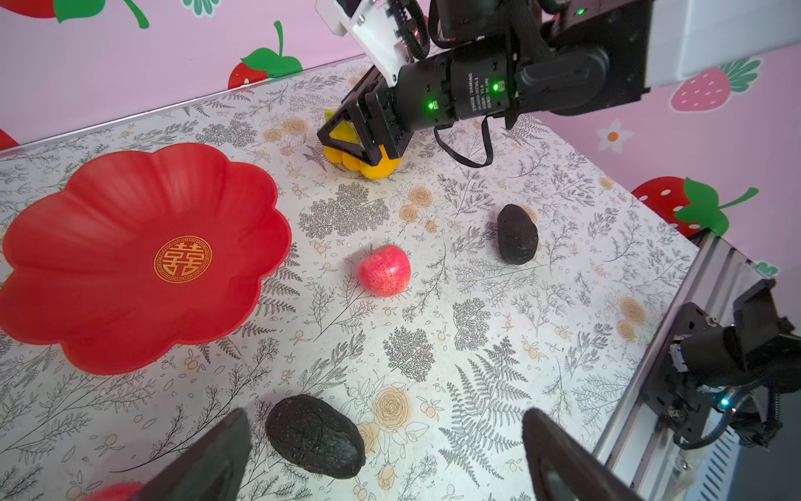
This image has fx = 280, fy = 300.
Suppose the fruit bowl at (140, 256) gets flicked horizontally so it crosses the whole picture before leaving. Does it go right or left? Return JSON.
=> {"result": "right"}
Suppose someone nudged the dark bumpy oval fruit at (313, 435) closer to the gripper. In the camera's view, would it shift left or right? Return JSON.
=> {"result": "right"}
